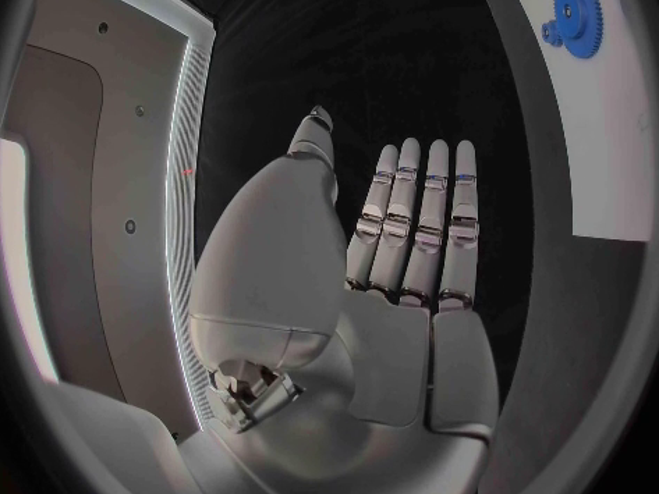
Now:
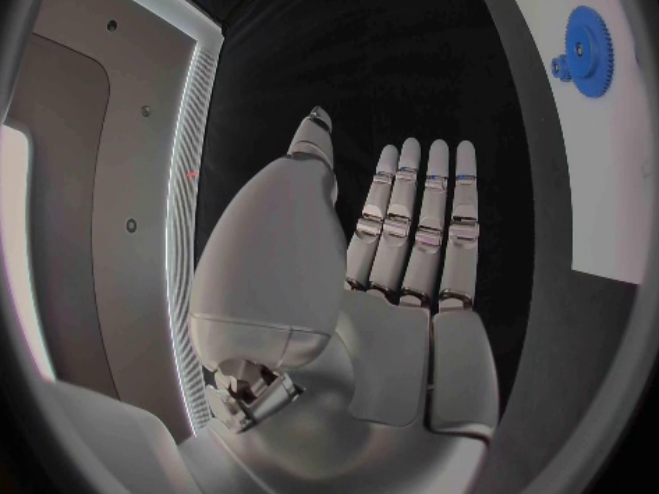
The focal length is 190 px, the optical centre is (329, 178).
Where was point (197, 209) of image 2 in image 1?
[195, 206]
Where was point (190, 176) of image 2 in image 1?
[187, 172]
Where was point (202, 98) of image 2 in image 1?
[196, 93]
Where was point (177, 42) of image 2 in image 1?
[169, 39]
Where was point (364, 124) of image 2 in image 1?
[358, 108]
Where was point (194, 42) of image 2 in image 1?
[185, 38]
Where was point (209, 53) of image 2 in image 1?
[202, 48]
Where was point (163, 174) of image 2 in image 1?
[160, 172]
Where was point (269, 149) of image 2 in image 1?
[265, 139]
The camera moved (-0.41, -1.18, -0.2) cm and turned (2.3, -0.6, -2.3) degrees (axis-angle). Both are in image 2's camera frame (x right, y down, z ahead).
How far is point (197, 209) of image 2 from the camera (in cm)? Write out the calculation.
In image 1: (195, 206)
Lens distortion: too large to triangulate
Depth by eye ≈ 102.7 cm
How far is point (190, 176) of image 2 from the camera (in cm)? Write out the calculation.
In image 1: (187, 172)
Lens distortion: too large to triangulate
Depth by eye ≈ 101.4 cm
